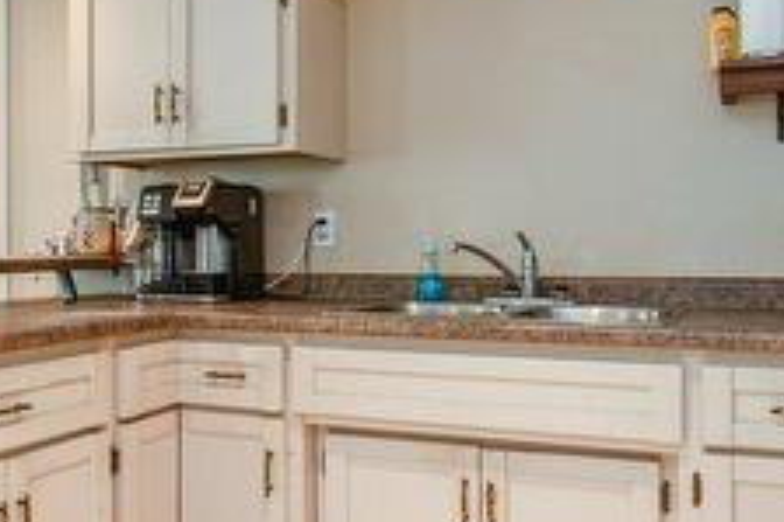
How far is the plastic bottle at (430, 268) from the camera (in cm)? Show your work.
Edges: (432, 240), (429, 305)
Actual span ~ 18.7 cm
Span in pixels = sqrt((432 - 429)**2 + (305 - 240)**2) = 65 px
Focal length ~ 850 px
Distance = focal length * actual span / span in pixels = 850 * 18.7 / 65 = 244.5 cm
